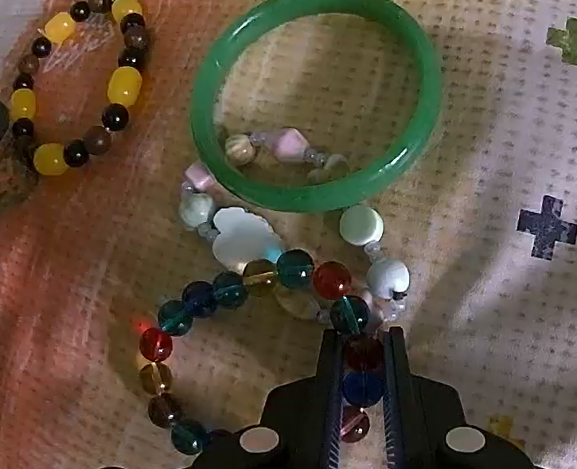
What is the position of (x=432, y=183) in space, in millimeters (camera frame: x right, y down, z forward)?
(37, -13, 121)

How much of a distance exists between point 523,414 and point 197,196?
10.3cm

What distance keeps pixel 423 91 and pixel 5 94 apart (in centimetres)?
17.8

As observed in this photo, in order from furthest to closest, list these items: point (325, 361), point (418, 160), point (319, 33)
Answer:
point (319, 33) → point (418, 160) → point (325, 361)

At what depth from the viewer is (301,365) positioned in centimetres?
12.1

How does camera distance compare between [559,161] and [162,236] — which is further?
[162,236]

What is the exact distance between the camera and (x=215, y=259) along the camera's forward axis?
13.5 centimetres

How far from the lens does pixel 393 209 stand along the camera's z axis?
0.403 feet

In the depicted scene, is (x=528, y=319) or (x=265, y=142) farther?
(x=265, y=142)

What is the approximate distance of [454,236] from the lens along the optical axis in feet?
0.381

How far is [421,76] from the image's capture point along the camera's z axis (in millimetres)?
125

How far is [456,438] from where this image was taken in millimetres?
75

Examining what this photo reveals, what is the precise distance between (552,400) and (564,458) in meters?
0.015

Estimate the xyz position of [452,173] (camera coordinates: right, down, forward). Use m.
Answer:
(0.042, -0.016, 0.120)

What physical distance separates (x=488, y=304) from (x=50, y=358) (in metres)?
0.133

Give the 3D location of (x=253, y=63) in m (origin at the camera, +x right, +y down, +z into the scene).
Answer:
(-0.012, -0.054, 0.149)

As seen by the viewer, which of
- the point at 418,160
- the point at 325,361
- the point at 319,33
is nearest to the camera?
the point at 325,361

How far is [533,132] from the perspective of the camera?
4.55 inches

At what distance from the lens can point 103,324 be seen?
140 millimetres

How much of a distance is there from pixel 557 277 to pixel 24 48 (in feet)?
0.755

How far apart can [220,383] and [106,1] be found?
0.160 m

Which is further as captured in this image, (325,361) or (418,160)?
(418,160)

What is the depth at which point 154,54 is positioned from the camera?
0.166 meters
